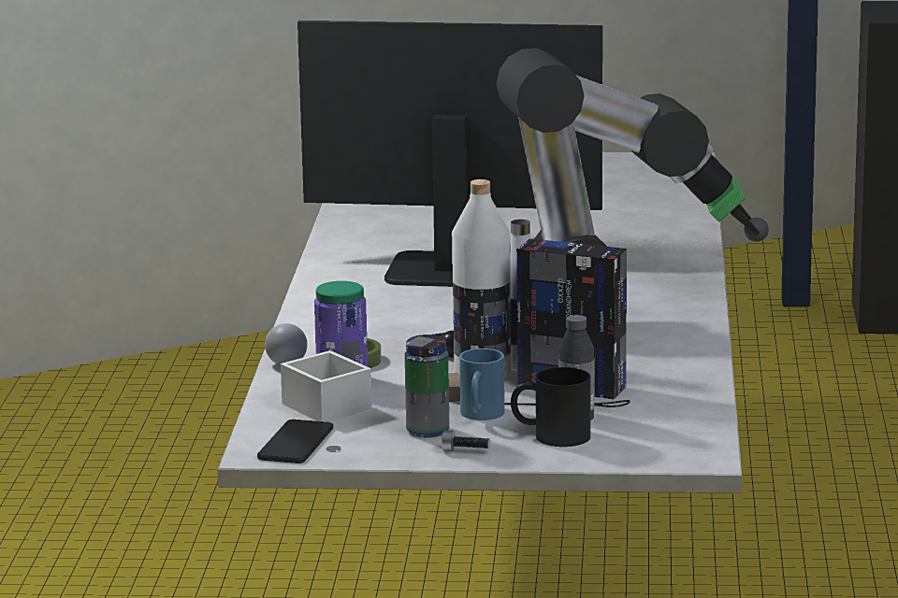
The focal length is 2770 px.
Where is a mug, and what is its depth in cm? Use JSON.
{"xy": [559, 406], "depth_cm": 396.4}
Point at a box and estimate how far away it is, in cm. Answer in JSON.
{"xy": [567, 292], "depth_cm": 413.9}
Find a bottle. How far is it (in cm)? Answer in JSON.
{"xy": [481, 277], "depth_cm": 417.7}
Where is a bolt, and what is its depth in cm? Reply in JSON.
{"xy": [462, 441], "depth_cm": 396.1}
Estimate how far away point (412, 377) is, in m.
3.999
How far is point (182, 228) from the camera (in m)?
6.863
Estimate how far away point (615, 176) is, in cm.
532.4
